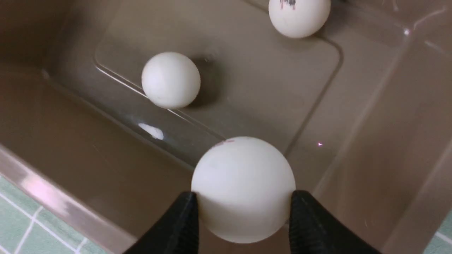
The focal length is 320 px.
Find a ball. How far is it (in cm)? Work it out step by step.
Location: (242, 180)
Opposite edges: (229, 139), (259, 240)
Size in the image = sqrt((259 - 229)^2 + (240 - 139)^2) = 105 px
True size ≈ 3.8 cm
Depth = focal length * true size / size in the image = 320 * 3.8 / 105 = 11.6 cm
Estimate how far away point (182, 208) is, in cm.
10.0
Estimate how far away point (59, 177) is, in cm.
17.2
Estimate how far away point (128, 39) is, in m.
0.266
